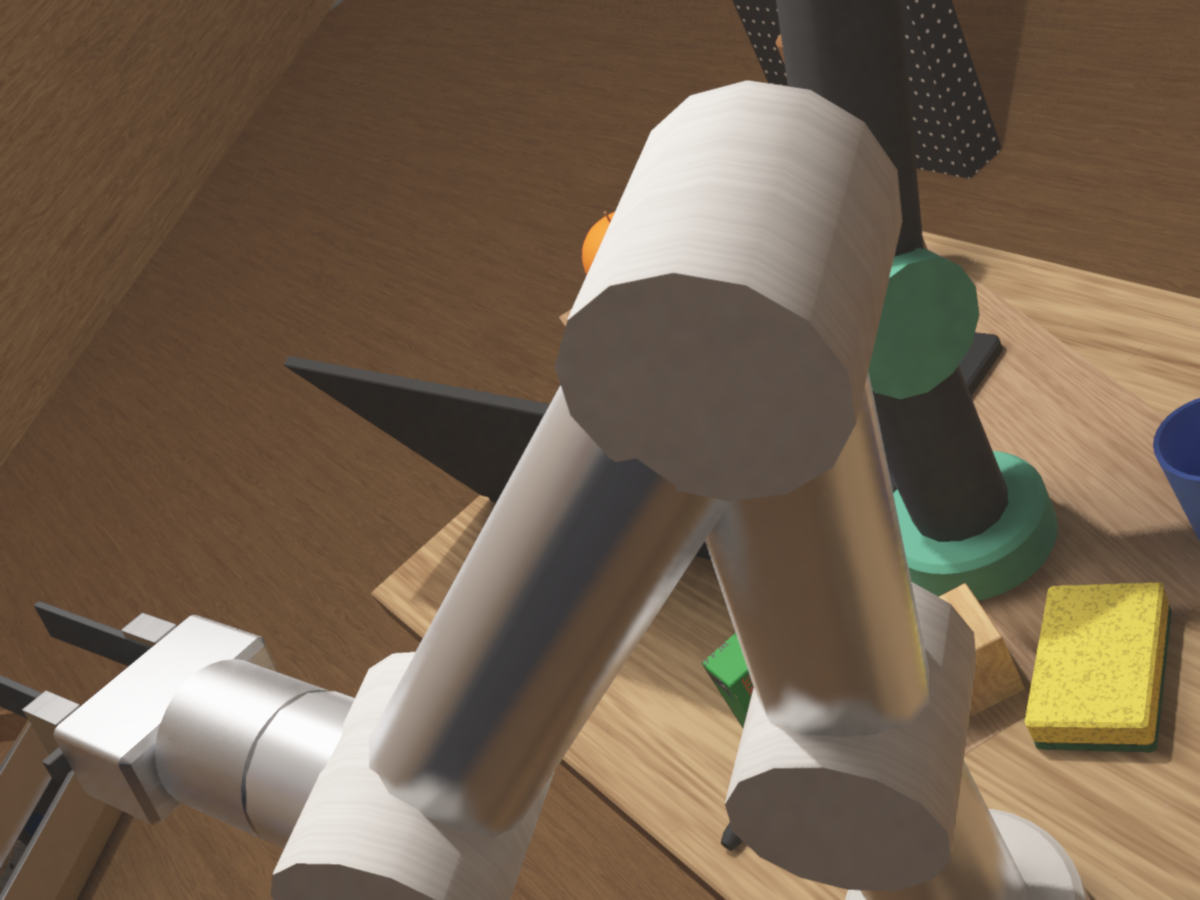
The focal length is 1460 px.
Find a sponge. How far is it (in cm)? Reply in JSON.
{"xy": [1100, 668], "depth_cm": 78.2}
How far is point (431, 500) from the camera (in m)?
2.803
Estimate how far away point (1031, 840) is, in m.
0.716
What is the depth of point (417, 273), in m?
3.539
